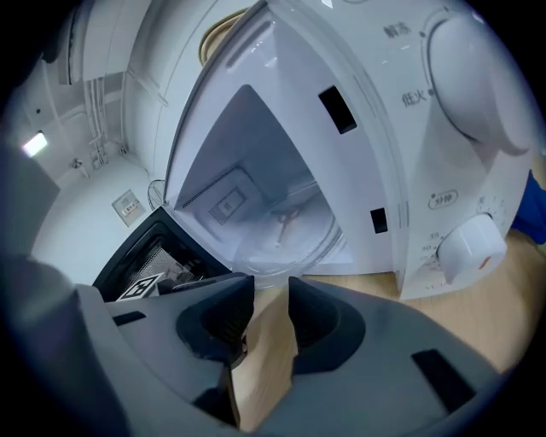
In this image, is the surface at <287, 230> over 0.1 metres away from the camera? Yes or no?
yes
